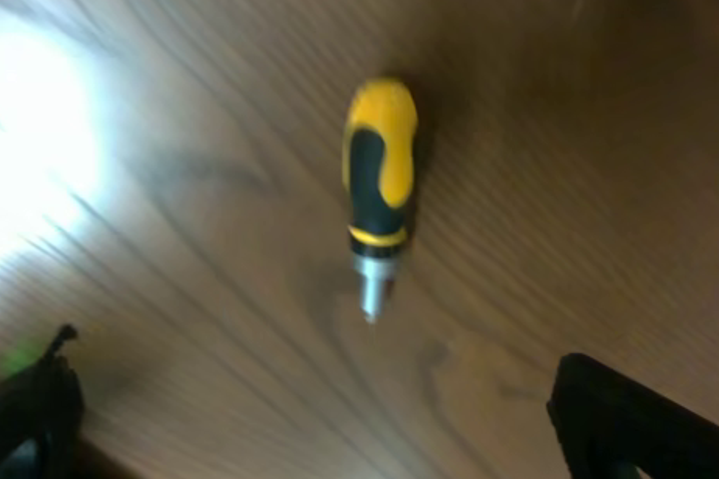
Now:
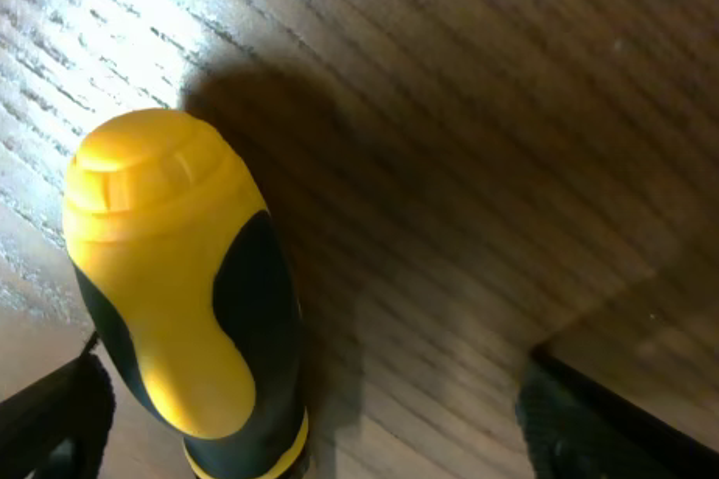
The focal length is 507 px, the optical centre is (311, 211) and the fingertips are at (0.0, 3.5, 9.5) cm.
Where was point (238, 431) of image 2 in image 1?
[395, 204]
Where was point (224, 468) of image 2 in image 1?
[380, 228]
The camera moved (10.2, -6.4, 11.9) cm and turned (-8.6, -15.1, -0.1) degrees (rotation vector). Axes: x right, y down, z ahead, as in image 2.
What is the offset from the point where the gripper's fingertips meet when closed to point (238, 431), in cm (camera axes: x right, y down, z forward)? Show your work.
Same point in image 1: (395, 204)
Lens distortion: small
Without the rotation = (395, 204) rotated by (8.6, 15.1, 0.1) degrees = (545, 123)
Parallax in y = 123 − 431 = -308 px
Pixels from centre = 123 − 211 = -88 px
Depth = (focal length × move down − pixels from centre × move ahead) ÷ parallax = (507 × (-6.4) − (-88) × 11.9) ÷ (-308) = (-3244.8 − (-1047.2)) ÷ (-308) = -2197.6 ÷ (-308) = 7.1 cm
Right of the camera = (x − centre x) × depth ÷ focal length = (238 − 311) × 7.1 ÷ 507 = -1.0 cm
Down from the camera = (y − centre y) × depth ÷ focal length = (431 − 211) × 7.1 ÷ 507 = 3.1 cm
From the fingertips = (right, down, depth) − fingertips = (-1.0, 3.1, 7.1) − (0.0, 3.5, 9.5) = (-1.0, -0.4, -2.4) cm
Between the fingers? maybe
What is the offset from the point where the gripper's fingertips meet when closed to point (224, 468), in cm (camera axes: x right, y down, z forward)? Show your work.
Same point in image 1: (380, 228)
Lens distortion: small
Without the rotation = (380, 228) rotated by (8.6, 15.1, 0.1) degrees = (526, 150)
Parallax in y = 150 − 468 = -318 px
Pixels from centre = 150 − 211 = -61 px
Depth = (focal length × move down − pixels from centre × move ahead) ÷ parallax = (507 × (-6.4) − (-61) × 11.9) ÷ (-318) = (-3244.8 − (-725.9)) ÷ (-318) = -2518.9 ÷ (-318) = 7.9 cm
Right of the camera = (x − centre x) × depth ÷ focal length = (224 − 311) × 7.9 ÷ 507 = -1.4 cm
Down from the camera = (y − centre y) × depth ÷ focal length = (468 − 211) × 7.9 ÷ 507 = 4.0 cm
From the fingertips = (right, down, depth) − fingertips = (-1.4, 4.0, 7.9) − (0.0, 3.5, 9.5) = (-1.4, 0.5, -1.6) cm
Between the fingers? yes
